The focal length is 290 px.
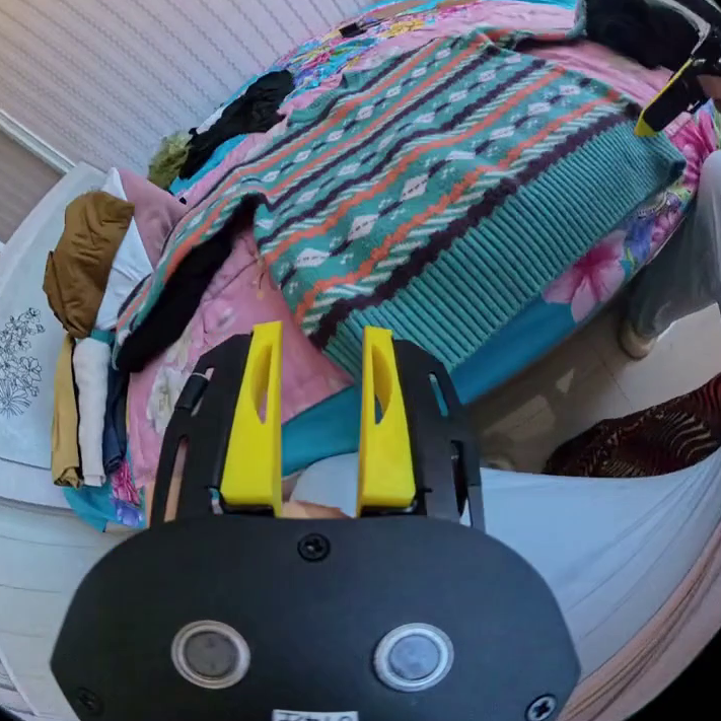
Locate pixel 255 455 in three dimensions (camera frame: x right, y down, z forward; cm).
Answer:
(-2.7, 2.6, 7.0)

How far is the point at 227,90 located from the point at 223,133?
1141 millimetres

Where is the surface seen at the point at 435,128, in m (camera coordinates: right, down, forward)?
(0.137, -0.374, 0.366)

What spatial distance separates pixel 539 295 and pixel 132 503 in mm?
927

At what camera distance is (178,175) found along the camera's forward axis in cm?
98.9

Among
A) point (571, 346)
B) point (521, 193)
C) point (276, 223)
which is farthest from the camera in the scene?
point (571, 346)

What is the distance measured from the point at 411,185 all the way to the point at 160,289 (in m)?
0.488

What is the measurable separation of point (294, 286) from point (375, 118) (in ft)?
1.375

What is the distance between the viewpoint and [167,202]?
561 millimetres

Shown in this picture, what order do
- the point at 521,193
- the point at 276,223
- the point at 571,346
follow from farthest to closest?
1. the point at 571,346
2. the point at 276,223
3. the point at 521,193

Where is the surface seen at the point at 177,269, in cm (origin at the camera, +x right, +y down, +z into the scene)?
(-34.7, -16.8, 45.3)

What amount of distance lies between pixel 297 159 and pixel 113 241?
503mm

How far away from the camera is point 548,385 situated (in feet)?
2.651

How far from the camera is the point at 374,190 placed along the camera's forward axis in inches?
14.46

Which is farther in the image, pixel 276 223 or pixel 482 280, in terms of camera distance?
pixel 276 223

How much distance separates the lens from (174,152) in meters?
1.049

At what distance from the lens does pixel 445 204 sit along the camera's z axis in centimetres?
30.8

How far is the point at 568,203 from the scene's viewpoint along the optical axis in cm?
25.6

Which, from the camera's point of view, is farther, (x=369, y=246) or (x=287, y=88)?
(x=287, y=88)

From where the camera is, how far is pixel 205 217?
44.7 cm

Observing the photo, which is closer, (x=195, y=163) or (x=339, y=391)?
(x=339, y=391)

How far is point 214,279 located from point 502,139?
21.48 inches

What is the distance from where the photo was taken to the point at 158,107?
46.80 inches
